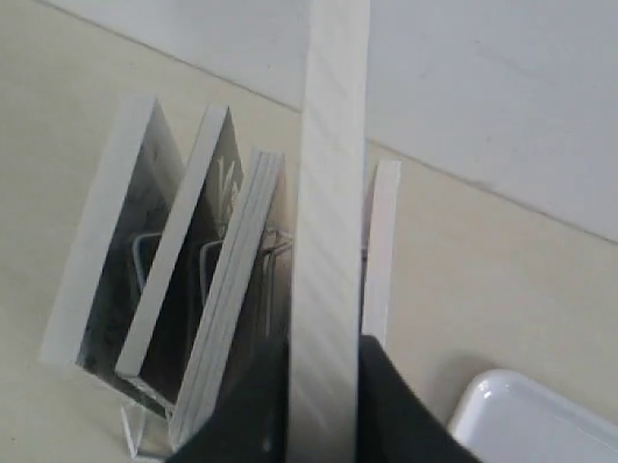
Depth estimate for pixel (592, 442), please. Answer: 41.6 cm.
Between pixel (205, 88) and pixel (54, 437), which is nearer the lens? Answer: Pixel (54, 437).
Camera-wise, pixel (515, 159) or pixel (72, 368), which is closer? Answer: Pixel (72, 368).
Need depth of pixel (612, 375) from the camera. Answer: 44.0 cm.
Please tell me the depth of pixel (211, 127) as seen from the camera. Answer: 30.0 cm.
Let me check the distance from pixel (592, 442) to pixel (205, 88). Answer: 45.5 cm.
